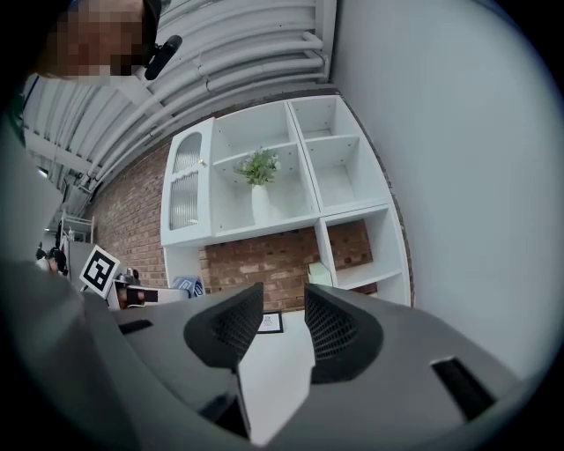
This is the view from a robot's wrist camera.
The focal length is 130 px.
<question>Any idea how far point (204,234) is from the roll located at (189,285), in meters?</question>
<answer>0.296 meters.</answer>
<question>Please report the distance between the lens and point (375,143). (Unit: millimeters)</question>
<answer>802 millimeters.</answer>
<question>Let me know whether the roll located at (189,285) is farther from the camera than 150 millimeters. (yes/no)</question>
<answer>Yes.</answer>
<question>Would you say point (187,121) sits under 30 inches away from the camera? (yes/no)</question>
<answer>No.</answer>
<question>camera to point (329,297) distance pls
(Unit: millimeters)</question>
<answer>81 millimeters.</answer>
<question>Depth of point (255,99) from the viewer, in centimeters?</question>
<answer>105.7 centimeters.</answer>
